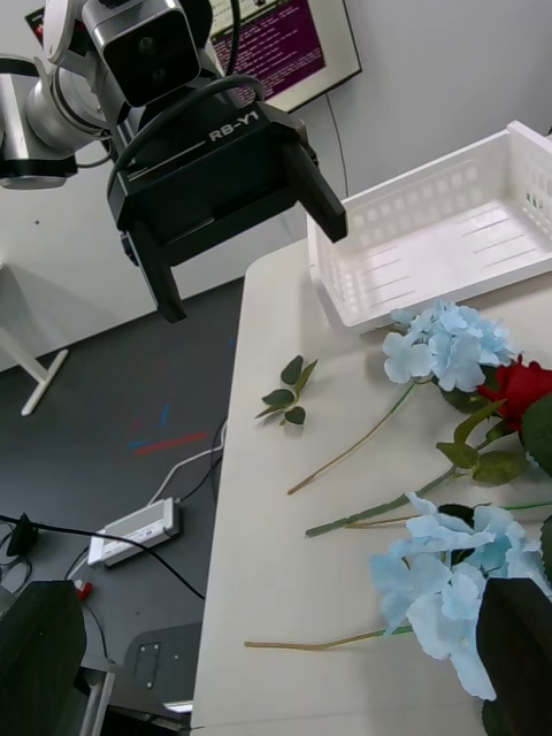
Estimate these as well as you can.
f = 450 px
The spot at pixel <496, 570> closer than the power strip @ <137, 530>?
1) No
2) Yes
2) Yes

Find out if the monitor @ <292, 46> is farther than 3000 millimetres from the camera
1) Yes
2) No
2) No

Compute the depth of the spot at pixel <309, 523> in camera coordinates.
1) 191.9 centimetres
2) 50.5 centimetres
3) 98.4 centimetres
2) 50.5 centimetres

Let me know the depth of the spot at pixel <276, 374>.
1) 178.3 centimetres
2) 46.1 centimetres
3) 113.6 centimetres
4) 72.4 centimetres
4) 72.4 centimetres

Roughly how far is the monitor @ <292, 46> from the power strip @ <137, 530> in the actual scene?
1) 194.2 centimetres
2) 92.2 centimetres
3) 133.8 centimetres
1) 194.2 centimetres

